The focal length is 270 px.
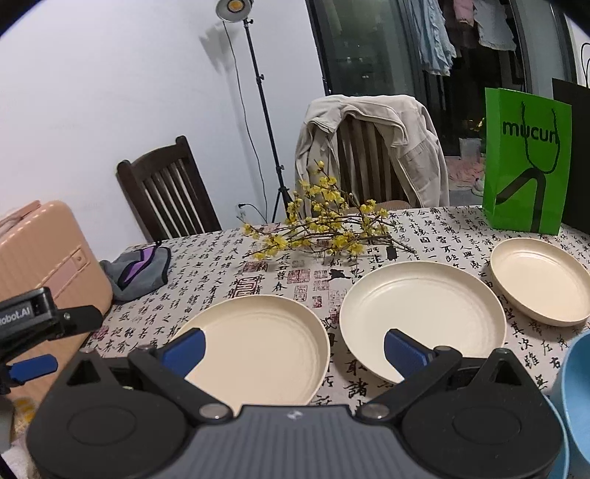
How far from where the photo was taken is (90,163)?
1.807ft

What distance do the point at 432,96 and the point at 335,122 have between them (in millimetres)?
2171

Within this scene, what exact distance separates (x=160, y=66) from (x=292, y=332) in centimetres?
116.4

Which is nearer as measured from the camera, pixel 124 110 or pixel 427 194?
pixel 124 110

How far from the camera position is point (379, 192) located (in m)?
1.165

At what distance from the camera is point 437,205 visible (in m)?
1.097

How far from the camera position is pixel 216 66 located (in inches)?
51.94

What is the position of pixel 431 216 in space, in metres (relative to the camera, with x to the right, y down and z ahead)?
(0.287, -0.104, 0.523)

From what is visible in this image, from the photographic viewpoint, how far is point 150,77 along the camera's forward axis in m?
0.755

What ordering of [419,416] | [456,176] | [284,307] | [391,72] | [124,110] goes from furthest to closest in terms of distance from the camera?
[456,176] → [391,72] → [124,110] → [284,307] → [419,416]

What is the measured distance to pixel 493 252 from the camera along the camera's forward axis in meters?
0.344

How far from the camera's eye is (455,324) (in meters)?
0.293

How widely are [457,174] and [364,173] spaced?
87.64 inches

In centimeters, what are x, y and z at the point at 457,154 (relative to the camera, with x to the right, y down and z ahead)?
(215.9, -149.9, 299.4)

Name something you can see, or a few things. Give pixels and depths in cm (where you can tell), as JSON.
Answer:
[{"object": "small cream round plate", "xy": [542, 283]}, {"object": "light-blue bowl", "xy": [575, 372]}, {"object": "medium cream round plate", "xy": [420, 313], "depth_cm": 32.2}, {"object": "green paper bag", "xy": [527, 162]}]

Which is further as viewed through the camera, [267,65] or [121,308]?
[267,65]

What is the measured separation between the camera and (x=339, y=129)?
41.20 inches

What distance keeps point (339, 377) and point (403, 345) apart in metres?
0.188
